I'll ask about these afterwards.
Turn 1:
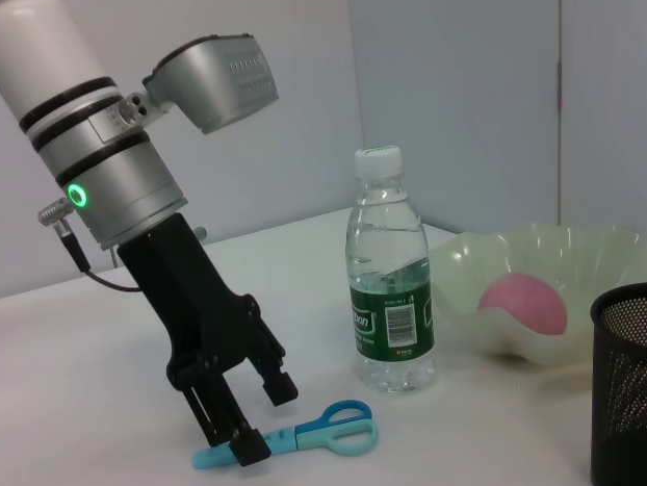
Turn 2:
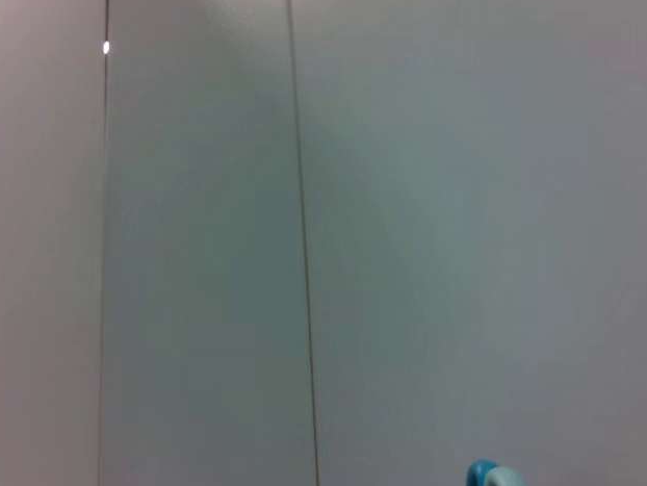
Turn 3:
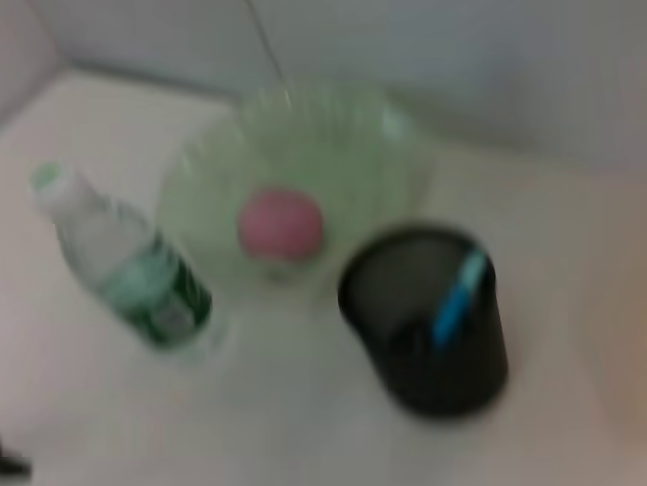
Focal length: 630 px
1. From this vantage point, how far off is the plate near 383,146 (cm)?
around 50.6 cm
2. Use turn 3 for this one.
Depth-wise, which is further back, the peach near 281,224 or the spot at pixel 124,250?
the peach near 281,224
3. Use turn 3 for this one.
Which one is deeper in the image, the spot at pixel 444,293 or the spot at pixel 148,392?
the spot at pixel 148,392
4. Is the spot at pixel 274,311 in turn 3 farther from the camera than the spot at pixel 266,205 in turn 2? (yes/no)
no
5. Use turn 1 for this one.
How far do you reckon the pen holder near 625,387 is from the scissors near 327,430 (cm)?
around 19.1 cm
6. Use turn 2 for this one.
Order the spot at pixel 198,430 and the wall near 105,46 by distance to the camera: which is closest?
the spot at pixel 198,430
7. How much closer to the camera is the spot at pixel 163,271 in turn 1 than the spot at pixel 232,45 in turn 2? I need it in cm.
29.9 cm
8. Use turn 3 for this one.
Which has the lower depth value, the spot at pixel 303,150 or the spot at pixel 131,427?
the spot at pixel 131,427
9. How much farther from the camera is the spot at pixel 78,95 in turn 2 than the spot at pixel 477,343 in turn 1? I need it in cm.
35.1 cm
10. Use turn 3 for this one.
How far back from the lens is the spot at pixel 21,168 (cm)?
around 72.2 cm
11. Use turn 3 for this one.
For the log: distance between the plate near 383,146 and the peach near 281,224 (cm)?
around 11.2 cm
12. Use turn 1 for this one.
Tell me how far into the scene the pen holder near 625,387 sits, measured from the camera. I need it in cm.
around 30.7 cm
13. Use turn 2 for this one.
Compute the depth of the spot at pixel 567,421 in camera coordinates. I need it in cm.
around 36.0 cm
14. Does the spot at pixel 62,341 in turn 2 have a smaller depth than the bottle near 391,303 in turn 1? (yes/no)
no
